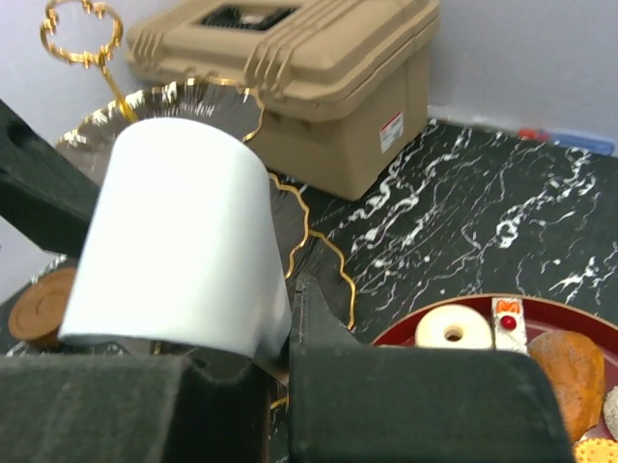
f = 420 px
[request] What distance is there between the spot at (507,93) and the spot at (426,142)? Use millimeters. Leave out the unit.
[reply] 130
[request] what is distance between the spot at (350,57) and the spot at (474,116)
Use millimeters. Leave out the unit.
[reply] 298
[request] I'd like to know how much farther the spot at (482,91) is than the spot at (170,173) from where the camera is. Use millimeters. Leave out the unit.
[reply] 528
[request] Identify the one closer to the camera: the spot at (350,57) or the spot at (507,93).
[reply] spot at (350,57)
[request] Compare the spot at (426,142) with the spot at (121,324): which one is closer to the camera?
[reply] spot at (121,324)
